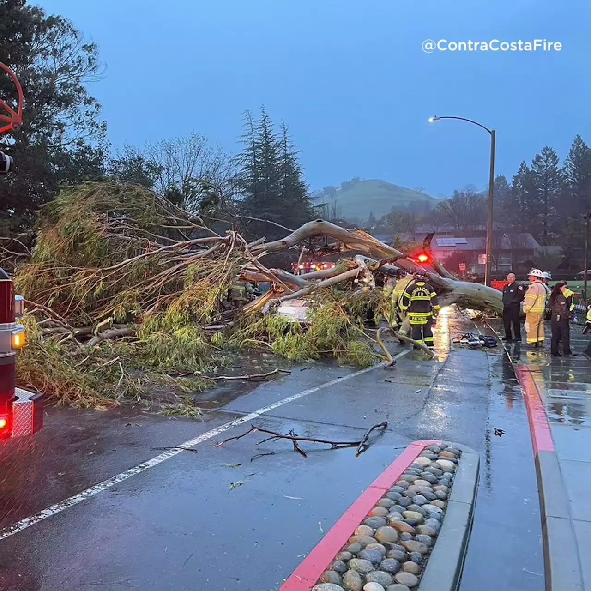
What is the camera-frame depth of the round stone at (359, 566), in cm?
280.7
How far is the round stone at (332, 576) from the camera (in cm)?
269.9
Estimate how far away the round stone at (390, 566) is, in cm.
283.2
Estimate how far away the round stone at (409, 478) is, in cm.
396.3
